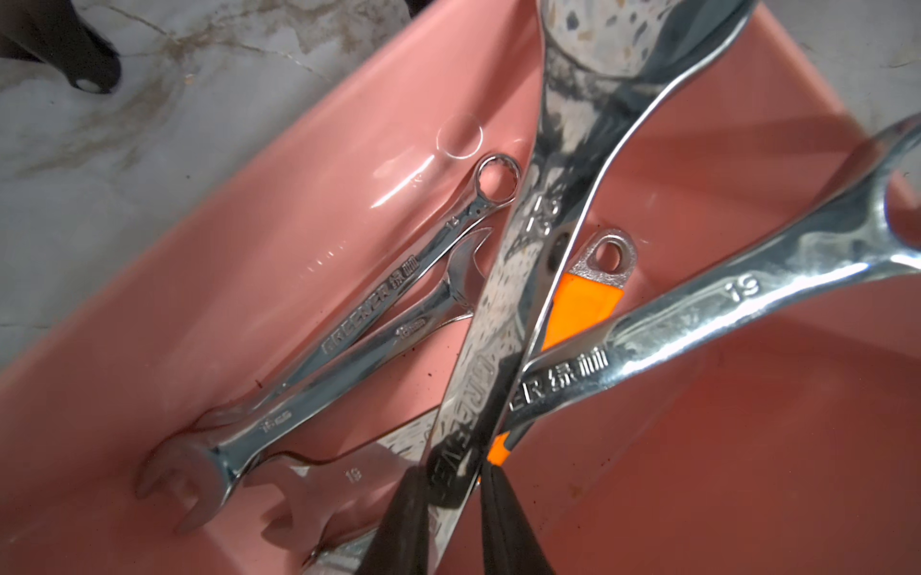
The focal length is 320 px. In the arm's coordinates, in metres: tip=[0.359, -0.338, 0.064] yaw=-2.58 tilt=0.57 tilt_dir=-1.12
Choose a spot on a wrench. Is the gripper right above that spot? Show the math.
Wrench: pixel (212, 456)
Going straight down, the gripper lands at: (456, 480)
Error right in the image: about -0.089 m
Error up in the image: about -0.002 m
Image right, in the arm's axes = (cos(yaw), sin(yaw)) = (cos(-2.58), sin(-2.58)) = (-0.846, -0.533)
Image up, in the arm's axes = (-sin(yaw), cos(yaw)) = (0.533, -0.846)
Move = error right * image right + error up * image up = -0.089 * (-0.846, -0.533) + (-0.002) * (0.533, -0.846) = (0.074, 0.049) m
Goal = tip + move = (0.359, -0.338) + (0.074, 0.049) = (0.433, -0.289) m
Length of the move = sqrt(0.074^2 + 0.049^2) = 0.089 m
Lined up (within 0.02 m)? 0.089 >= 0.02, so no
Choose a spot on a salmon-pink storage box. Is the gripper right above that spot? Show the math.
Salmon-pink storage box: pixel (743, 462)
Going straight down, the gripper lands at: (456, 480)
Error right in the image: about 0.100 m
Error up in the image: about -0.002 m
Image right, in the arm's axes = (cos(yaw), sin(yaw)) = (cos(-2.58), sin(-2.58)) = (-0.846, -0.533)
Image up, in the arm's axes = (-sin(yaw), cos(yaw)) = (0.533, -0.846)
Move = error right * image right + error up * image up = 0.100 * (-0.846, -0.533) + (-0.002) * (0.533, -0.846) = (-0.086, -0.052) m
Goal = tip + move = (0.359, -0.338) + (-0.086, -0.052) = (0.273, -0.390) m
Length of the move = sqrt((-0.086)^2 + (-0.052)^2) = 0.100 m
Lined up (within 0.02 m)? 0.100 >= 0.02, so no
